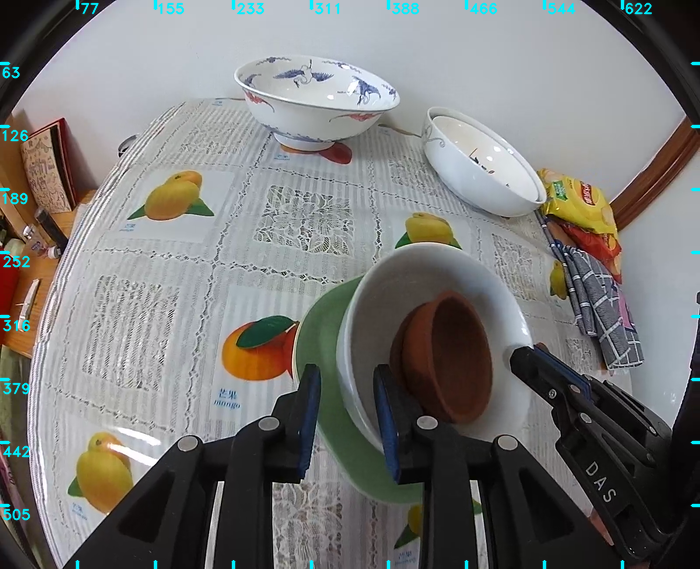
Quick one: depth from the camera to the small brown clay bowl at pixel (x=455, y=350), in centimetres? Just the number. 14.1
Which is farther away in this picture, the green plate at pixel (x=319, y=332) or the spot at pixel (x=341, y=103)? spot at pixel (x=341, y=103)
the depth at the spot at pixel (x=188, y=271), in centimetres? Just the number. 17.4
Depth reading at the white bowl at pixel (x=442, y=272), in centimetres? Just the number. 14.8
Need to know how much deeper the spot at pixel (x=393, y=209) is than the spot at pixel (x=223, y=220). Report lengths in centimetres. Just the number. 5.5
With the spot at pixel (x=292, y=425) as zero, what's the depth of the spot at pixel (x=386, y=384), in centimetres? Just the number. 2.2
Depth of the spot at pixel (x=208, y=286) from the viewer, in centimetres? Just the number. 17.5
